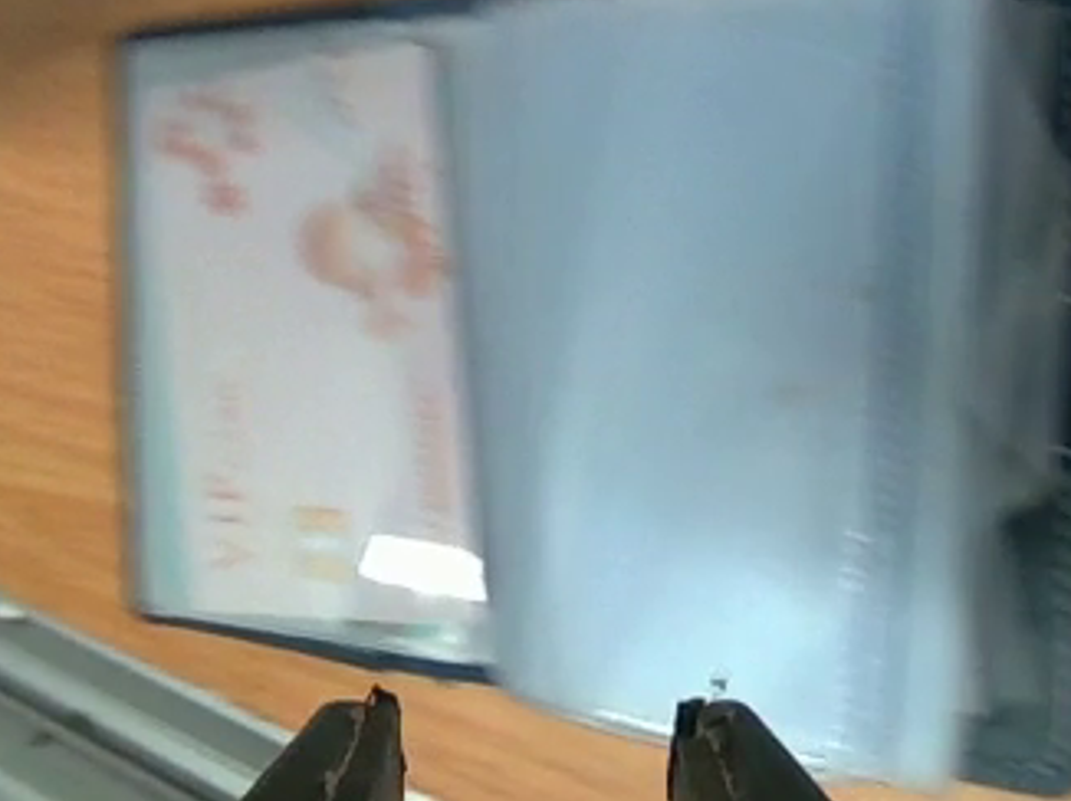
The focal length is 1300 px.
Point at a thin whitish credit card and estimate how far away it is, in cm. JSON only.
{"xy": [307, 264], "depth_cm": 20.0}
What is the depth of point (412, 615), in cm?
19.5
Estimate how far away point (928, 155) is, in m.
0.144
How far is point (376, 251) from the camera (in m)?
0.193
